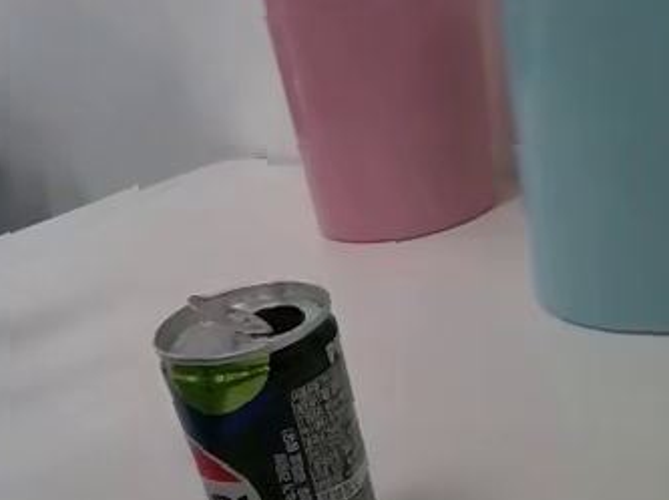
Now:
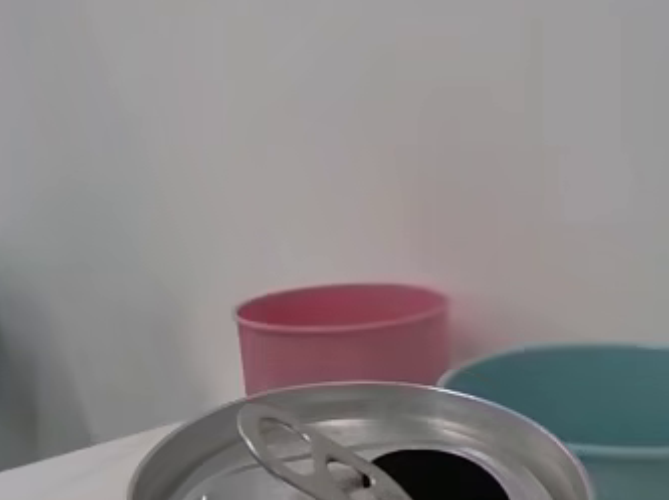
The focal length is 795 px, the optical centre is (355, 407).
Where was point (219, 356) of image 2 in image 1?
[228, 87]
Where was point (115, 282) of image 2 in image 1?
[106, 48]
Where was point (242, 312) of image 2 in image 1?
out of view
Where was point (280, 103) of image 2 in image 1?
out of view
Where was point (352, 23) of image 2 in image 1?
out of view
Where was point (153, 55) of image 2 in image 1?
out of view
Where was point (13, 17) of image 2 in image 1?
out of view
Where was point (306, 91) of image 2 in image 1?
out of view
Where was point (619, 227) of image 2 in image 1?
out of view
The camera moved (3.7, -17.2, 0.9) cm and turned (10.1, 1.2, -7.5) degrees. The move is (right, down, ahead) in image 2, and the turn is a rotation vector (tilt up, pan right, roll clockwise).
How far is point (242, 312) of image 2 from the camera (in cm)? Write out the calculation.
In image 1: out of view, so can't triangulate
Depth by eye: about 62.2 cm
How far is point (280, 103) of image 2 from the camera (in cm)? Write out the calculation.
In image 1: out of view, so can't triangulate
Depth by eye: about 77.9 cm
